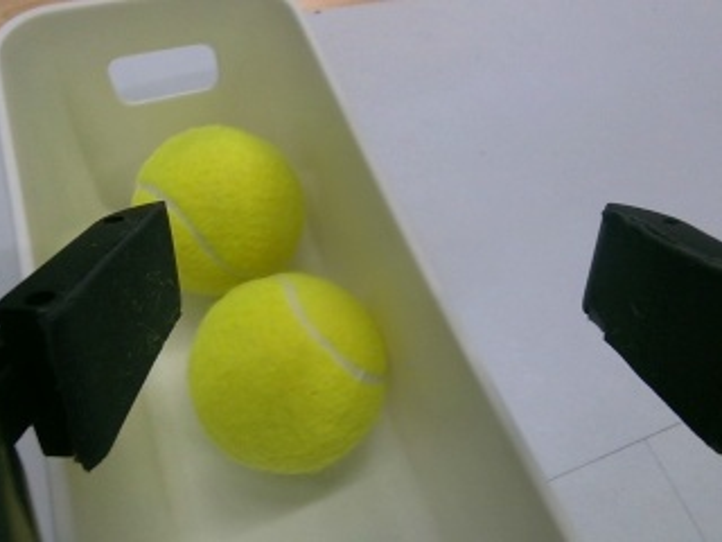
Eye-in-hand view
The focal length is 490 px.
Q1. Compute the depth of the spot at pixel <472, 141> in camera coordinates.
A) 130 centimeters B) 13 centimeters C) 60 centimeters D) 28 centimeters
A1. D

Q2. Depth estimate for the spot at pixel <16, 409>, please.
A) 4 centimeters B) 6 centimeters
A2. B

Q3. What's the front-to-back distance from the spot at pixel <441, 308> to the spot at pixel <201, 294>, relative to the camera?
A) 5 centimeters B) 2 centimeters C) 9 centimeters D) 3 centimeters
A3. C

Q4. camera to the spot at pixel <53, 136> distance pls
A) 17 centimeters B) 9 centimeters
A4. A

Q5. What's the distance to the spot at pixel <314, 459> from the camera position?
A) 7 centimeters B) 16 centimeters
A5. B

